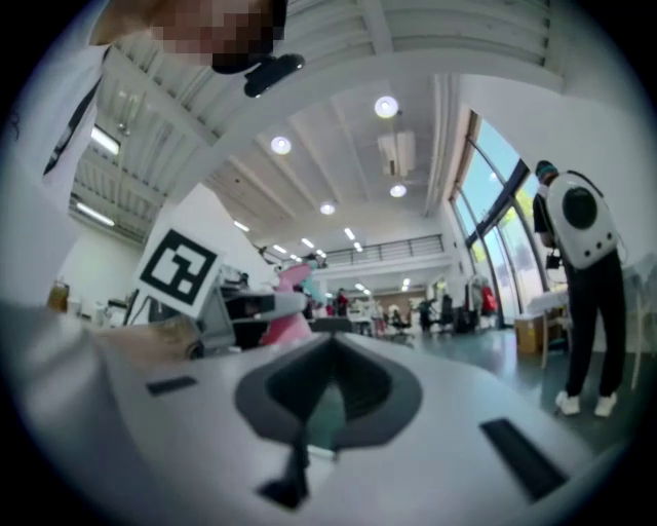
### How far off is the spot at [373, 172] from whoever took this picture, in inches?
211.5 in

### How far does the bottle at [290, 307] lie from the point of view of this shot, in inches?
6.9 in

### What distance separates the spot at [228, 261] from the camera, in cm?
342.3 cm

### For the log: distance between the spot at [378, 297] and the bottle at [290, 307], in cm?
721.2 cm

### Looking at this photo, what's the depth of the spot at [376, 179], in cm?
565.5 cm

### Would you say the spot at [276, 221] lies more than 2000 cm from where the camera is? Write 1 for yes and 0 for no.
0

